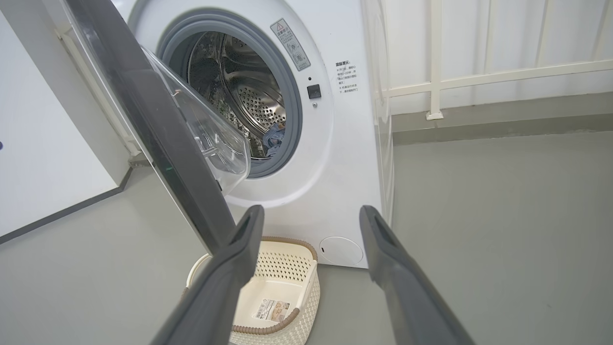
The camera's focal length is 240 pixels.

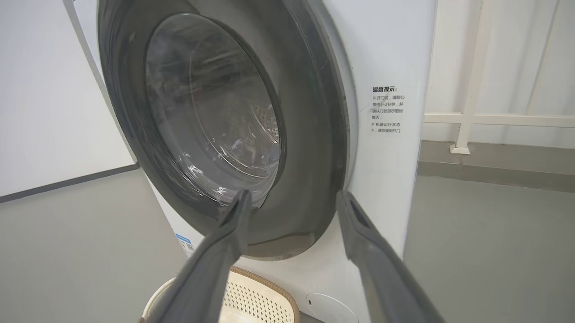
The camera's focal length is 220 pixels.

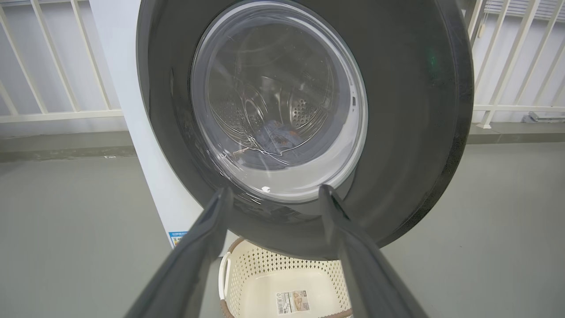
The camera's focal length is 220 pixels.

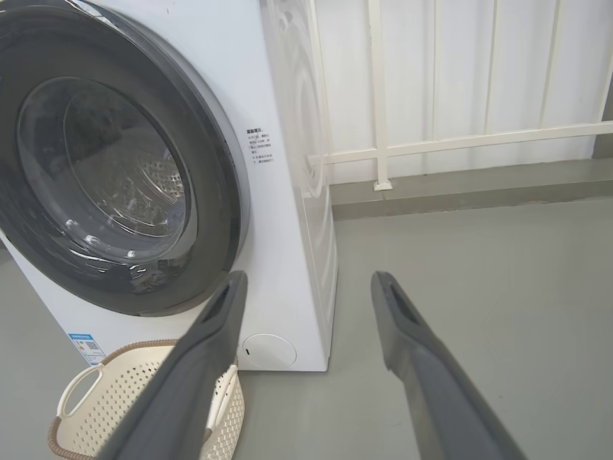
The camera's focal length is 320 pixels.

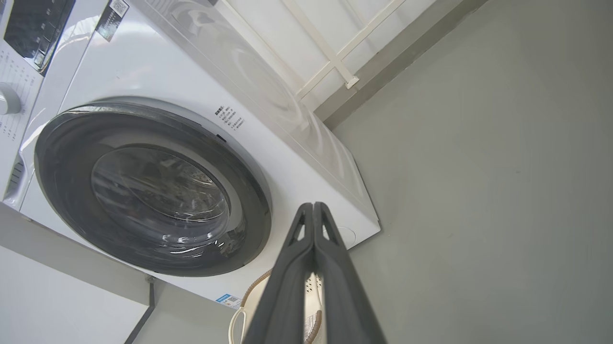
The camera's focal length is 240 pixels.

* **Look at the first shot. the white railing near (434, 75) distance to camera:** 92.5 cm.
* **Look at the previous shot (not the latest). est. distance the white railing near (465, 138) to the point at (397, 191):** 27.7 cm.
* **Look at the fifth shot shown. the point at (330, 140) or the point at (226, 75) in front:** The point at (226, 75).
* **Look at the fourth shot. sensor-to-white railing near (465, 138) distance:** 106.0 cm.
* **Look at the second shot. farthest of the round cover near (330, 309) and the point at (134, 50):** The round cover near (330, 309).
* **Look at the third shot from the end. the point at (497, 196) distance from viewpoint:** 83.1 cm.
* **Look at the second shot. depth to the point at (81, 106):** 123.0 cm.
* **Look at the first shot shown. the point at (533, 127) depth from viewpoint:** 93.1 cm.
